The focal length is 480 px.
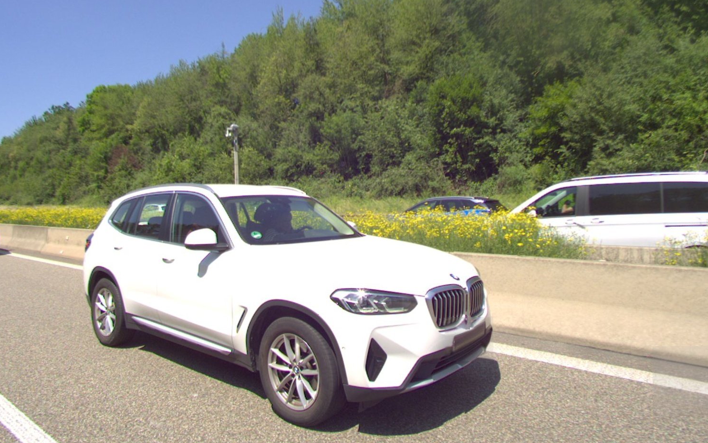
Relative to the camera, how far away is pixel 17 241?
16210 millimetres

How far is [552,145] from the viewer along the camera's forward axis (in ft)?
106

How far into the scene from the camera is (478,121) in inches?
1352

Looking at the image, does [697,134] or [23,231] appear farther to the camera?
[697,134]

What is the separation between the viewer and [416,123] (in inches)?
1560

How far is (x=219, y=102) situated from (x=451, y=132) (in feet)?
128

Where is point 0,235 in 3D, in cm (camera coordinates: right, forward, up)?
(-1377, 1779, -53)

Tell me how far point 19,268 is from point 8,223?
8958 millimetres

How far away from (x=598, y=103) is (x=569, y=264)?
27891 mm

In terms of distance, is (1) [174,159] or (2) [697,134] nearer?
(2) [697,134]

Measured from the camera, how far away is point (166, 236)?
14.5 feet

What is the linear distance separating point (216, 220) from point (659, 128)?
33.2 m

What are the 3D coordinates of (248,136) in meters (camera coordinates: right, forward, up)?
(-12.74, 56.37, 9.99)

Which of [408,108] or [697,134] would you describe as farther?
[408,108]

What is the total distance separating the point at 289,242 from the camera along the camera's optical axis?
4.49 m

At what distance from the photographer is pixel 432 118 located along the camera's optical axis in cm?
3663

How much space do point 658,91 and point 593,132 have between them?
368 centimetres

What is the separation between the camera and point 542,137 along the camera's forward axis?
33.5 m

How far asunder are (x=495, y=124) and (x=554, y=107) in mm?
5140

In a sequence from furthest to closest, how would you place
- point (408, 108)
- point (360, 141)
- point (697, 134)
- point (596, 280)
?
point (360, 141) → point (408, 108) → point (697, 134) → point (596, 280)

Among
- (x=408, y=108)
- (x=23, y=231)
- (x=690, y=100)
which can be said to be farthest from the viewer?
(x=408, y=108)

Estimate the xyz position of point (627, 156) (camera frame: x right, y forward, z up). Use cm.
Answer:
(1444, 2597, 337)

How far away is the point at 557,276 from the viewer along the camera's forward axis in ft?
17.2
